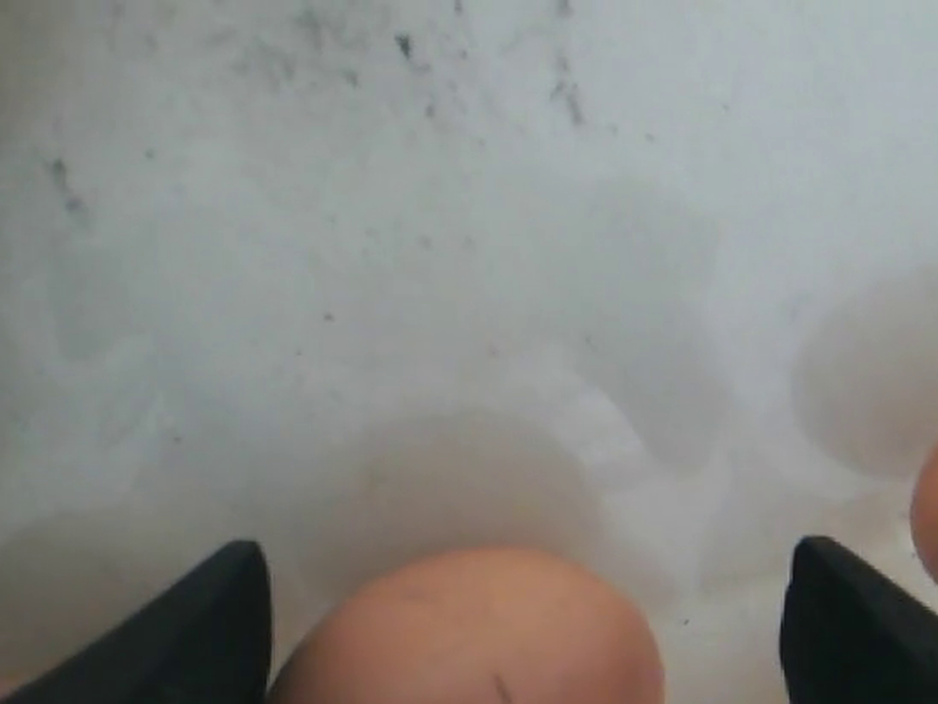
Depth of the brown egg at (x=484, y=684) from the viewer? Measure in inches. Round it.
4
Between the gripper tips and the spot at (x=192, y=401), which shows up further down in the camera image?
the gripper tips
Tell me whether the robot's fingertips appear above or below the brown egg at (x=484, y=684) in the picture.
above
